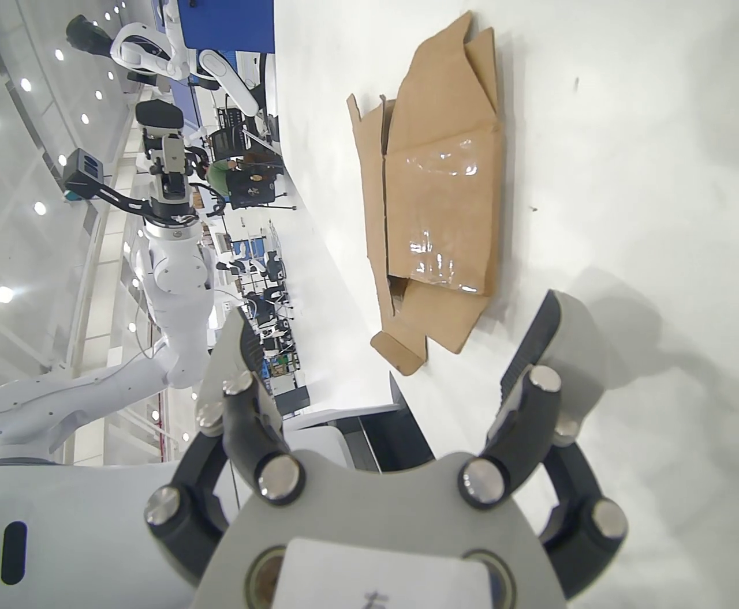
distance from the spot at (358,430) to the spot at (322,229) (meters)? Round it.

They're about 0.56 metres apart.

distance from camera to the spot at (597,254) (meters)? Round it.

It's 0.10 metres away.

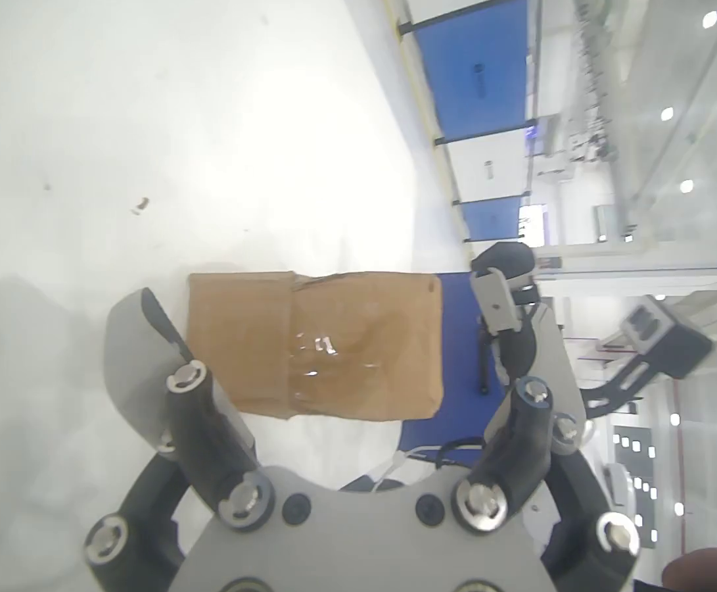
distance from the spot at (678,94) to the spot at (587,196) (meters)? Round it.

They're about 2.03 metres apart.

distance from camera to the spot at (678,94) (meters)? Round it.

It's 4.03 metres away.

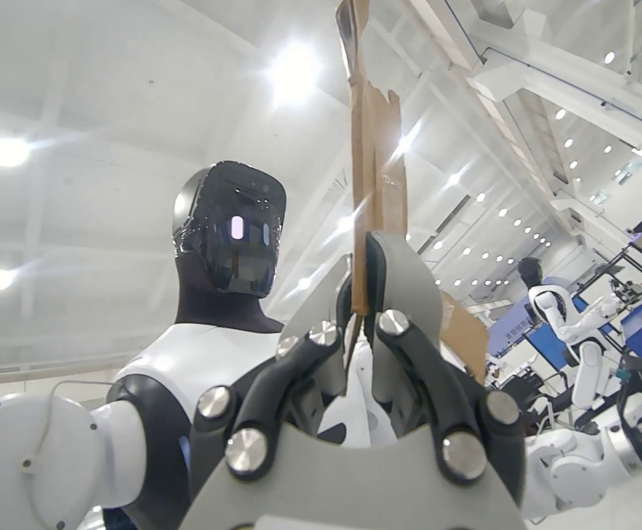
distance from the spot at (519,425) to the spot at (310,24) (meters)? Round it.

They're about 4.59 metres apart.

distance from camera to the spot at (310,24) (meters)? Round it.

It's 3.50 metres away.

